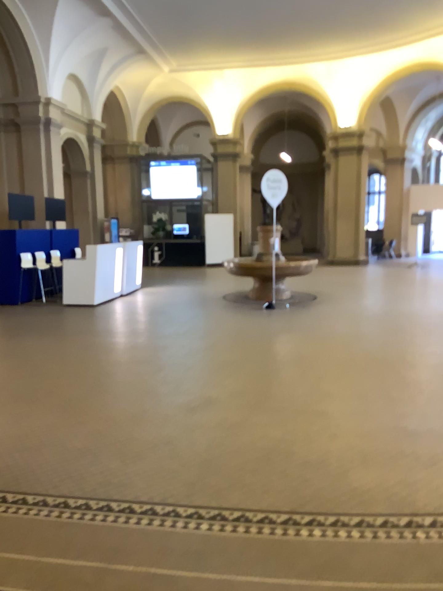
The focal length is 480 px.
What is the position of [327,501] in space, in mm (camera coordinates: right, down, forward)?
(592, 1172, 2672)

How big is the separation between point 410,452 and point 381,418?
0.60 m

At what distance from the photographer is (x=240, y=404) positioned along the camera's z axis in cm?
412

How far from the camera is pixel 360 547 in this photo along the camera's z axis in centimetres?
228

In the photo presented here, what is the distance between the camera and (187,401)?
4.18m

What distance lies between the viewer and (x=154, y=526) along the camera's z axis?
2453 millimetres

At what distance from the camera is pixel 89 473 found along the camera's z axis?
297 cm

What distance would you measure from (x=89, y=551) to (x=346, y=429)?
206 centimetres

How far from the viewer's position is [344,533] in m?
2.39

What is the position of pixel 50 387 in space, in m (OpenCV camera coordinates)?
(-1.59, 0.92, 4.51)

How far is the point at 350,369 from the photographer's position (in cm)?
499

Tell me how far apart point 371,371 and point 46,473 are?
3.26 m

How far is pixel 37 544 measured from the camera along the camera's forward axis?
7.55 ft

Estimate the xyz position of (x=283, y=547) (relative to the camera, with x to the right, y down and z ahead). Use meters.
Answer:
(0.30, 1.22, 2.29)

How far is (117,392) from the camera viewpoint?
14.4ft

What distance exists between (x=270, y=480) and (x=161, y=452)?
779 millimetres
